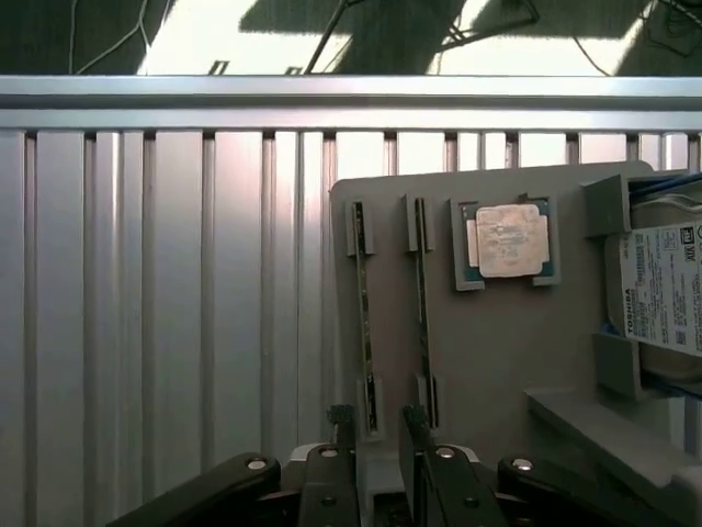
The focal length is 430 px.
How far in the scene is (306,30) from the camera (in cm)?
111.7

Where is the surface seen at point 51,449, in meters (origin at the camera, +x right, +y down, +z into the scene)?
(-0.199, 0.121, 0.285)

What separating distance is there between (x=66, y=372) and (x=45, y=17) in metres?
1.28

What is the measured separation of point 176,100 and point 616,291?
0.996 ft

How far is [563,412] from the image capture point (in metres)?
0.24

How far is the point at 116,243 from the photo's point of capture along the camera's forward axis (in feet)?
0.94

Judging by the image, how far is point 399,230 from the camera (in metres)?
0.27

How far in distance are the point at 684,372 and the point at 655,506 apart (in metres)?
0.08

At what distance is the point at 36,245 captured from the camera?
0.940ft

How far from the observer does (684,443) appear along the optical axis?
28.1 cm

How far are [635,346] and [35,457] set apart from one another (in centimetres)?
38.0

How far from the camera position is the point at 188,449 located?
283mm

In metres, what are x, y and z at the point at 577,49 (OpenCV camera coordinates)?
(0.596, -0.573, 1.118)

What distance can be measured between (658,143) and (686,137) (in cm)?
1.8

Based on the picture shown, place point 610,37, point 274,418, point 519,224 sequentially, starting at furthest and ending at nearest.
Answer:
point 610,37 > point 274,418 > point 519,224

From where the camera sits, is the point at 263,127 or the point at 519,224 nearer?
the point at 519,224

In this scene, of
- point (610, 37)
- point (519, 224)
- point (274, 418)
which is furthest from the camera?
point (610, 37)

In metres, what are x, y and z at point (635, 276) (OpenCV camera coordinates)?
(0.158, 0.004, 0.237)

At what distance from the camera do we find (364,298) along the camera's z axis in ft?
0.88

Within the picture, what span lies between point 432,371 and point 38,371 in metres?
0.26

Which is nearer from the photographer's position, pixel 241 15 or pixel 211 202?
pixel 211 202

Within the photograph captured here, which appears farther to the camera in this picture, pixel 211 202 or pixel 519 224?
pixel 211 202

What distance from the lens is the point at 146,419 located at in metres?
0.28
